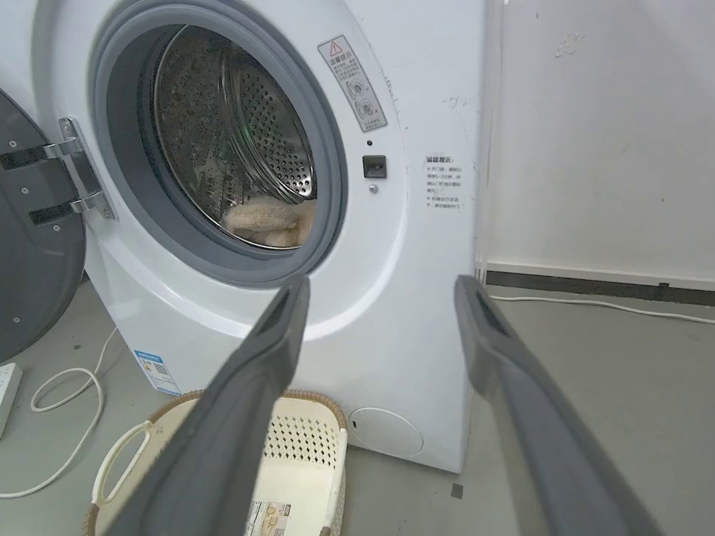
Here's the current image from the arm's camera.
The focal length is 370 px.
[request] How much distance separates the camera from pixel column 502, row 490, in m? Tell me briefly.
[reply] Pixel column 502, row 490 sits 0.544 metres from the camera.
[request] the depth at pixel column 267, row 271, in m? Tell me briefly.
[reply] Pixel column 267, row 271 lies at roughly 0.513 metres from the camera.
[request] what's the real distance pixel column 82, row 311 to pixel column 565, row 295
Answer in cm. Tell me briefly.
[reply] Measured point to point, pixel column 82, row 311 and pixel column 565, row 295 are 141.3 centimetres apart.
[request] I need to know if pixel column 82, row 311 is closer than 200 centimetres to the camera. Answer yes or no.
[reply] Yes
